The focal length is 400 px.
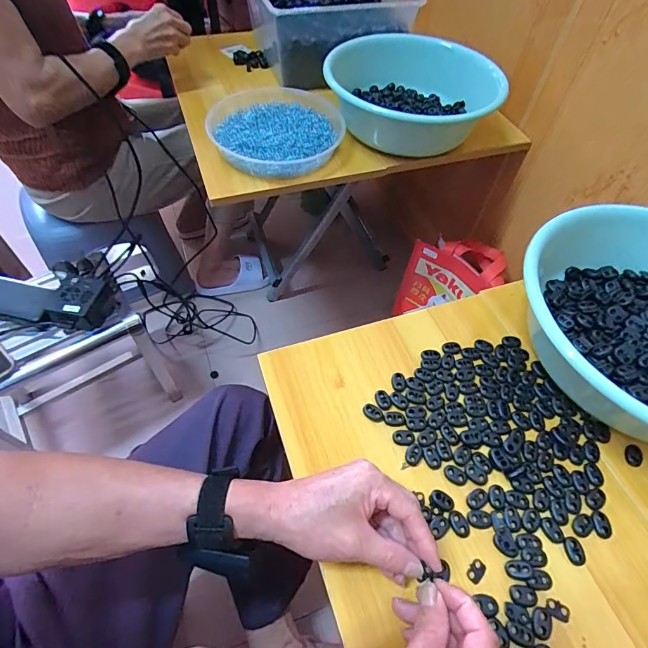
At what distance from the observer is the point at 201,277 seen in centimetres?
99.9

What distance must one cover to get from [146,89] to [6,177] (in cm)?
70.4

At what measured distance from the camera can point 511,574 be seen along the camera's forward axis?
1.104 feet

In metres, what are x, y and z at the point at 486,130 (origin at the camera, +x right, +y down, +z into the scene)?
(0.262, -0.312, 0.645)

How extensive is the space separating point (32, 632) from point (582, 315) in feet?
2.068

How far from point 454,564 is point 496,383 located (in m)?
0.183

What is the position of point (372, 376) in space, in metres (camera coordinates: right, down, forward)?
(0.052, 0.057, 0.433)

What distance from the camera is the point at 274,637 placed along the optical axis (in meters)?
0.568

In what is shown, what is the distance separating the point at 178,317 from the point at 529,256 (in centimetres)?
76.1

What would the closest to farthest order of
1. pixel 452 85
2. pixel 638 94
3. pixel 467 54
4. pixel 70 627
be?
1. pixel 70 627
2. pixel 638 94
3. pixel 467 54
4. pixel 452 85

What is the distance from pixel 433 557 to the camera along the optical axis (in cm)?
30.7

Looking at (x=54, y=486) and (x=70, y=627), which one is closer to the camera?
(x=54, y=486)

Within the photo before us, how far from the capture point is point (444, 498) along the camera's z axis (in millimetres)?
364

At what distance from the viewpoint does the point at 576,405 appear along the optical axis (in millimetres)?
418

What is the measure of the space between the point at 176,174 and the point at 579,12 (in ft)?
2.171

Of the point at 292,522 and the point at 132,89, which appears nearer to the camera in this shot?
the point at 292,522

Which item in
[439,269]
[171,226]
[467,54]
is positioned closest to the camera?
[467,54]

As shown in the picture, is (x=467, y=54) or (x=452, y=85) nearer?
(x=467, y=54)

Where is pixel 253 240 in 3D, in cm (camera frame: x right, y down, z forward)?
(-19.7, -23.4, 112.6)

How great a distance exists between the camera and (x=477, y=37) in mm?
767

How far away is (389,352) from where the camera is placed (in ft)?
1.469

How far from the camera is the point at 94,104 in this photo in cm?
58.4

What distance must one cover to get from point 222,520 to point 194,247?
0.972 m
